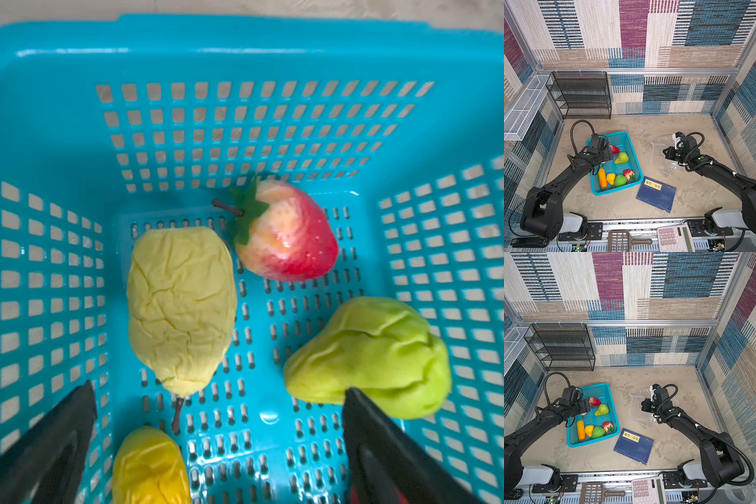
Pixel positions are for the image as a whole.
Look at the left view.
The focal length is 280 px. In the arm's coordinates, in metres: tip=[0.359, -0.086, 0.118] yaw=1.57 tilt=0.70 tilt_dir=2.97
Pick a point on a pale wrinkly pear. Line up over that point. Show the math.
Pale wrinkly pear: at (182, 305)
Spot straight below the gripper: (201, 375)
Offset right in the picture ≈ -0.010 m
Offset up in the picture ≈ 0.032 m
Picture right, in the arm's axes = (cos(yaw), sin(yaw)) = (cos(1.57), sin(1.57)) = (0.001, 1.000)
Picture up, in the arm's axes = (-sin(yaw), cos(yaw)) = (-1.000, 0.001)
Move = offset right · picture right + offset up · picture up = -0.010 · (0.001, 1.000) + 0.032 · (-1.000, 0.001) = (-0.032, -0.010) m
New position = tip + move = (0.359, -0.086) + (-0.032, -0.010) = (0.327, -0.096) m
Length of the move = √((-0.032)² + (-0.010)²) = 0.034 m
Lined up before the move (within 0.02 m)? 0.034 ≥ 0.02, so no
